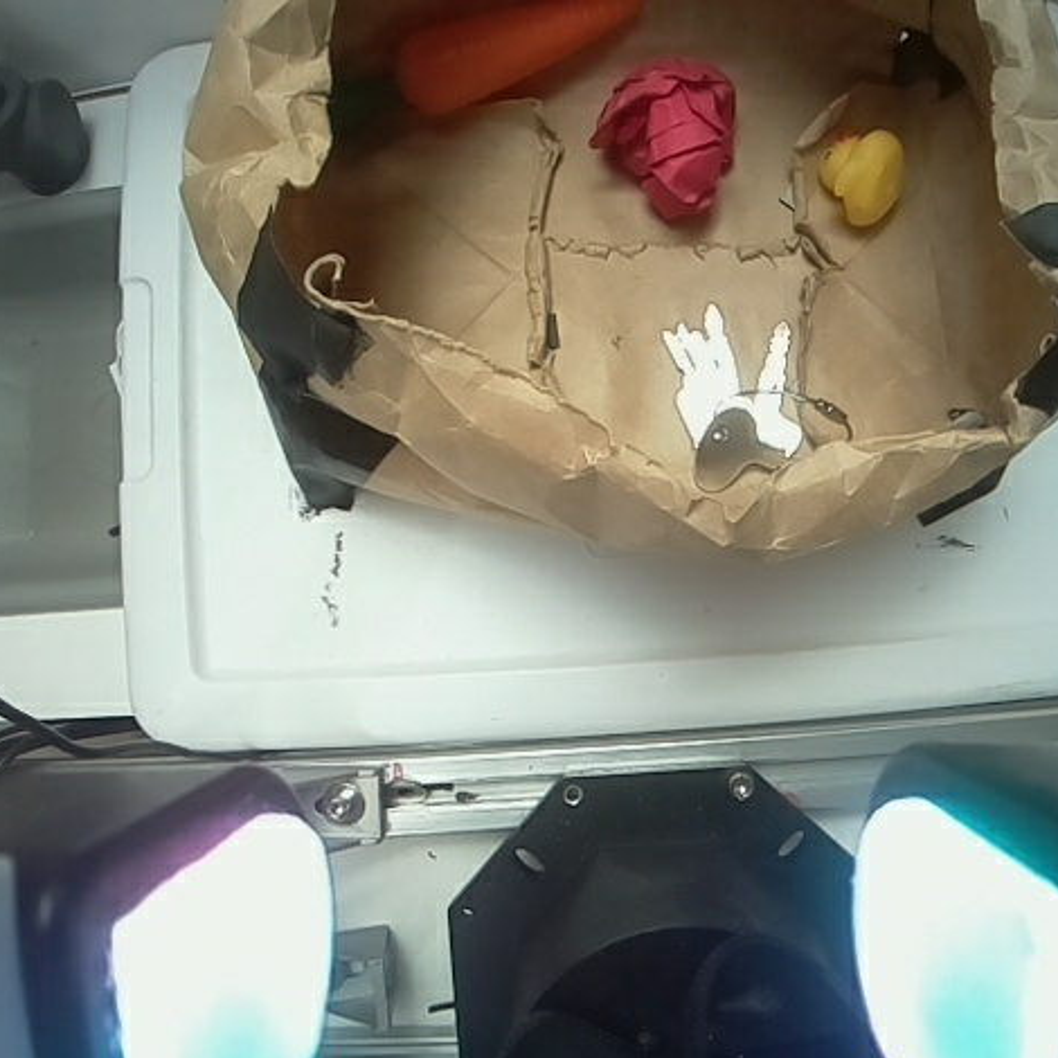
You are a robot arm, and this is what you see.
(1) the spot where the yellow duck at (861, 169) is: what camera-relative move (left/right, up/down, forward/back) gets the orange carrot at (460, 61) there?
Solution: right by 0.149 meters, down by 0.045 meters and back by 0.007 meters
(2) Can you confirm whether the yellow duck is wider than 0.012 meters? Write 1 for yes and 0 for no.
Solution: 1
